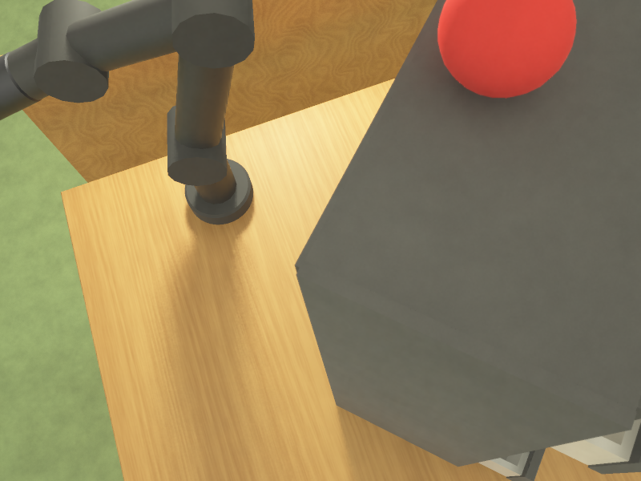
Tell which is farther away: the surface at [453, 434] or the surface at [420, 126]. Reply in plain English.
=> The surface at [453, 434], by depth.
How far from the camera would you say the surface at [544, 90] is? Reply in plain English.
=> 387 mm.
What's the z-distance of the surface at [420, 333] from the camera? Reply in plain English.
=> It's about 337 mm away.
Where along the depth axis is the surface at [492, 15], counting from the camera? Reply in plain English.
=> The depth is 329 mm.
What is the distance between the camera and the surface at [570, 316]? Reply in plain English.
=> Roughly 334 mm from the viewpoint.
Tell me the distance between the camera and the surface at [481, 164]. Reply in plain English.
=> Approximately 371 mm.
